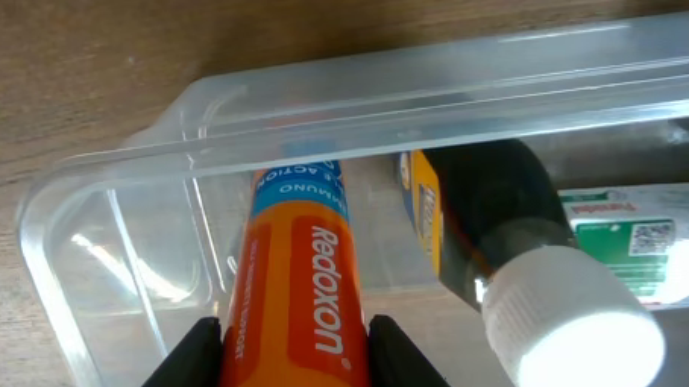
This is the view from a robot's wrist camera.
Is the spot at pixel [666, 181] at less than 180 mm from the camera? No.
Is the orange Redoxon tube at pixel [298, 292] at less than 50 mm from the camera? No.
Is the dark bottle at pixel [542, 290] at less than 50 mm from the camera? No.
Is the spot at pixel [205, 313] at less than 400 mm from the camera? Yes.
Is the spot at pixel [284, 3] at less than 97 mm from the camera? No.
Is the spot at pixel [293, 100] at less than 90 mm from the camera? No.
